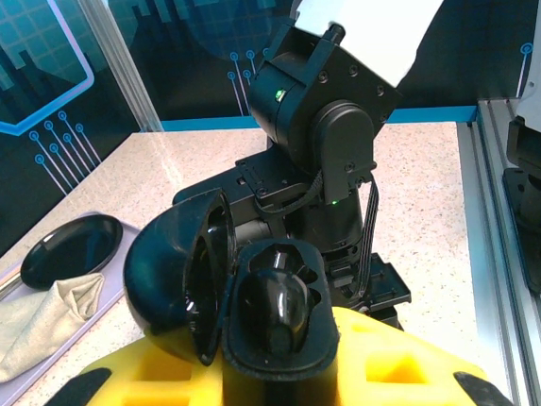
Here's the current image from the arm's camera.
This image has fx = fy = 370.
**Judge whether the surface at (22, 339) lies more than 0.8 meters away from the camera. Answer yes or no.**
no

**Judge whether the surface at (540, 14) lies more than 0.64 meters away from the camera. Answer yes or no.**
no

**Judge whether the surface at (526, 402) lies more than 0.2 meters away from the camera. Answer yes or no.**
yes

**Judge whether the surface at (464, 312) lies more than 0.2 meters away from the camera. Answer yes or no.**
yes

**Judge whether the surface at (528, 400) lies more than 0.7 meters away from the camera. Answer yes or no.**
no

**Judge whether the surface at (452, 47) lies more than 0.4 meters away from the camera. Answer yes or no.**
yes

